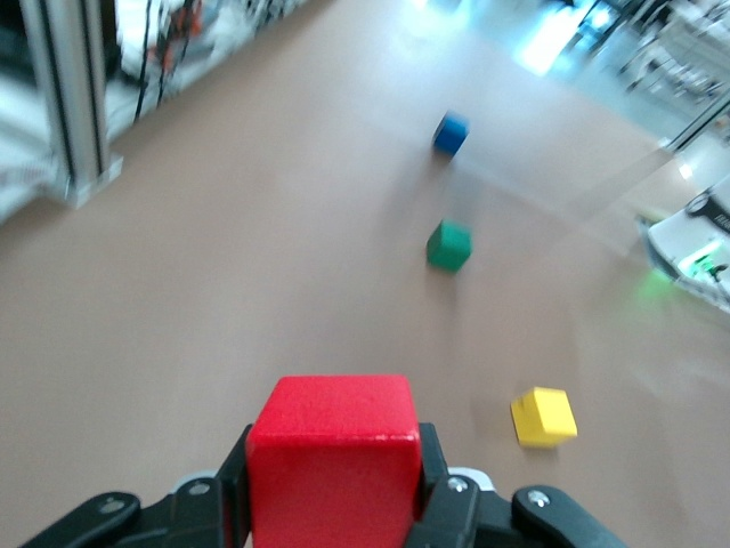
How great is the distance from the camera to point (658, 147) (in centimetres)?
145.4

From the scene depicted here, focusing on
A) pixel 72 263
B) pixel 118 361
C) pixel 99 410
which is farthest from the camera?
pixel 72 263

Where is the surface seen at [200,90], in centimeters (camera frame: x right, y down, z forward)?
(-27.1, -30.3, 70.6)

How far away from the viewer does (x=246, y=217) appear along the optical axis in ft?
1.92

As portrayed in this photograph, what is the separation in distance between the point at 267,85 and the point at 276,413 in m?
0.78

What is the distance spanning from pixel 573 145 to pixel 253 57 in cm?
84.6

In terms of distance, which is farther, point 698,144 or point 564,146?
point 698,144

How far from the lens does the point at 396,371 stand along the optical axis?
52.7cm

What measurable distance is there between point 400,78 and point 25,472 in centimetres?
98.3

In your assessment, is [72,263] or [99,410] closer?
[99,410]

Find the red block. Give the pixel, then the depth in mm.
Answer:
(332, 456), 121 mm

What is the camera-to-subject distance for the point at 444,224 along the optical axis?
65.7 cm

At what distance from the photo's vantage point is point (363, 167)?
752 millimetres

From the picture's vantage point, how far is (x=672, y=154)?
147.1cm

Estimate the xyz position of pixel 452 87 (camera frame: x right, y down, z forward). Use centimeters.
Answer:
(21.0, -48.2, 110.7)

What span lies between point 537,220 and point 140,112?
0.71 m

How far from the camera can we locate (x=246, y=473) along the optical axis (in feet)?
0.43

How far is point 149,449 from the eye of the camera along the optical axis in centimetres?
38.1
